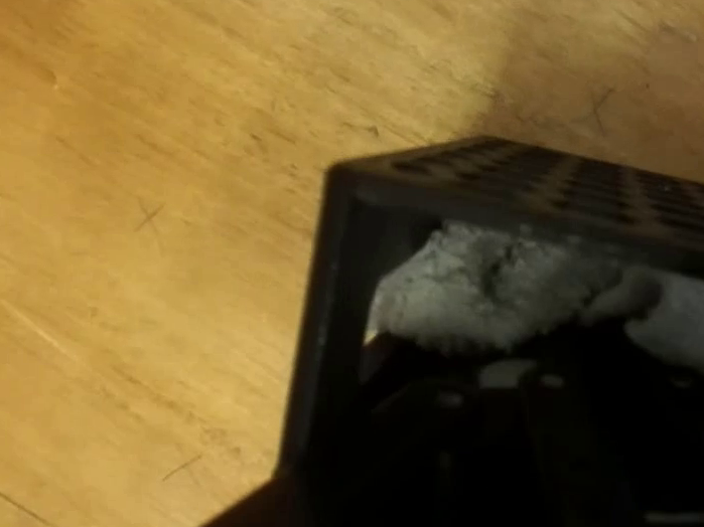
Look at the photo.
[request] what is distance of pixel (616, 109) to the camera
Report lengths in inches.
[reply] 8.3 inches.
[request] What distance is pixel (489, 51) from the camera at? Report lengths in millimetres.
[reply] 218 millimetres.
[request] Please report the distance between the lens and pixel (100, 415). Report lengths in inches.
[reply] 11.2 inches.
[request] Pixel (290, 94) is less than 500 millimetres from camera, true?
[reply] Yes.
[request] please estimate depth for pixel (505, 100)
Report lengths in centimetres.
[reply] 22.0 centimetres.
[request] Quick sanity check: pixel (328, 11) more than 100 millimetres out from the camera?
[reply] Yes.
